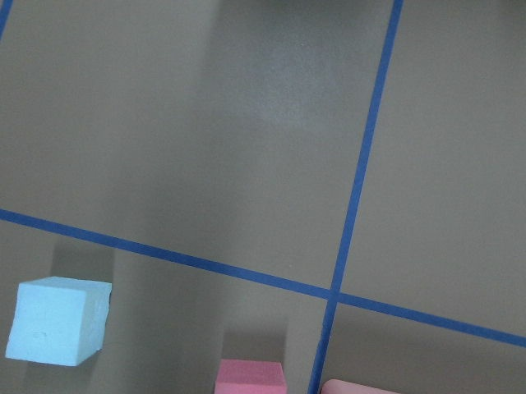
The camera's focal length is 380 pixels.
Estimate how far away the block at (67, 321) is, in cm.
33.4
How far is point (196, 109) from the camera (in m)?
0.394
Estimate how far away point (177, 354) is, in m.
0.372
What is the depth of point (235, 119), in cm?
39.5
